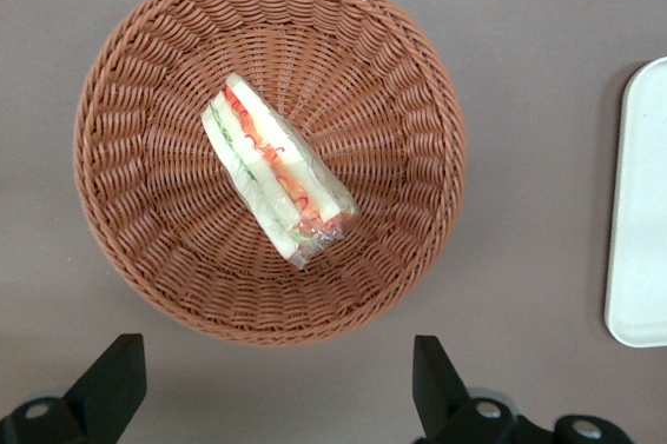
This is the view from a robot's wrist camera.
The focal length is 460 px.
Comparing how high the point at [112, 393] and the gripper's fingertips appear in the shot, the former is lower.
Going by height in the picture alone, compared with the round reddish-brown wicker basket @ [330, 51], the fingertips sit lower.
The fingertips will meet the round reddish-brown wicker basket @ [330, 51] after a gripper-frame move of 2.5 cm right, 13.2 cm up and 22.5 cm forward.
